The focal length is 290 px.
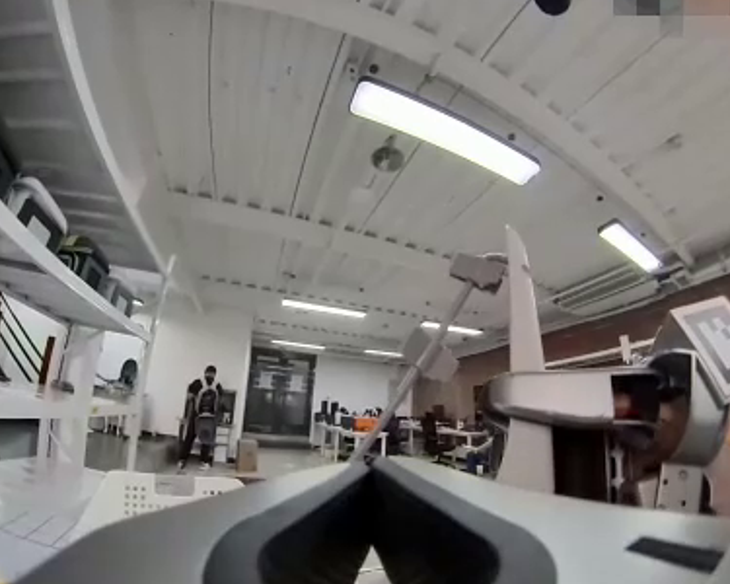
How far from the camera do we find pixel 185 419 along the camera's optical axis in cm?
344.1

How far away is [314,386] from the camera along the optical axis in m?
4.427

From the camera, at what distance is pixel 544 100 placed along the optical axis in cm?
145.9

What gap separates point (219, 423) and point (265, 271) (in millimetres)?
2298

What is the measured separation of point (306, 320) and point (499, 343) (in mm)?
3157

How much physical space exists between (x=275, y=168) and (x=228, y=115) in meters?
0.548

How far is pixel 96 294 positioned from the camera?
0.883m

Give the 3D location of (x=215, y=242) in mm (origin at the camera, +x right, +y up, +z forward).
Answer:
(-1684, 584, 3092)

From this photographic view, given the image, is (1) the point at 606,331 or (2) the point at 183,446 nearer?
(2) the point at 183,446

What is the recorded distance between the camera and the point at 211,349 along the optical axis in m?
4.182

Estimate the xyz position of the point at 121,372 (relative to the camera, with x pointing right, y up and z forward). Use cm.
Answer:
(-373.0, -117.2, 360.0)

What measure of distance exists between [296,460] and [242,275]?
286.3 cm

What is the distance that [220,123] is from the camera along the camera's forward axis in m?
1.768

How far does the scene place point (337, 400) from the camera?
4462 millimetres

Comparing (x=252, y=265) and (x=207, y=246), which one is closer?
(x=207, y=246)

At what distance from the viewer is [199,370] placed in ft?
13.237

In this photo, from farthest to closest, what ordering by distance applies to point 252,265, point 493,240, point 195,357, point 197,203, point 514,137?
point 195,357
point 252,265
point 493,240
point 197,203
point 514,137

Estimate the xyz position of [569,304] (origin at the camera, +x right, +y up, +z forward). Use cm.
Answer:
(296.4, -13.9, 379.0)

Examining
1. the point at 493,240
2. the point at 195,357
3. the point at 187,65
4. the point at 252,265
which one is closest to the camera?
the point at 187,65

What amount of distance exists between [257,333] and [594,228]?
4600mm

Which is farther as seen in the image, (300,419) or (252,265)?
(300,419)

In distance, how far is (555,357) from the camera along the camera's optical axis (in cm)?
424.0

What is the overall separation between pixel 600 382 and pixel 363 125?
6.722ft
